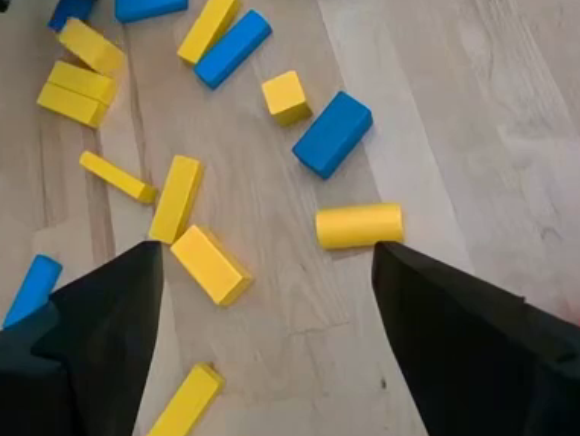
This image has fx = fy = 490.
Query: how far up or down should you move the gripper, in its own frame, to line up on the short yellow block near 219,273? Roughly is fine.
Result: 15 centimetres down
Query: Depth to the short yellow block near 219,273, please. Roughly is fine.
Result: 38 centimetres
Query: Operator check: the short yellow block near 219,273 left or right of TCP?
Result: left
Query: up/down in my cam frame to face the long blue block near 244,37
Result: up
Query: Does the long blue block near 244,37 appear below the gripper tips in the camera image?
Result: no
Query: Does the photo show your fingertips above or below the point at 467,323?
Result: above
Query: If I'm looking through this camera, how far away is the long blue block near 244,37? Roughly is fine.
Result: 44 centimetres
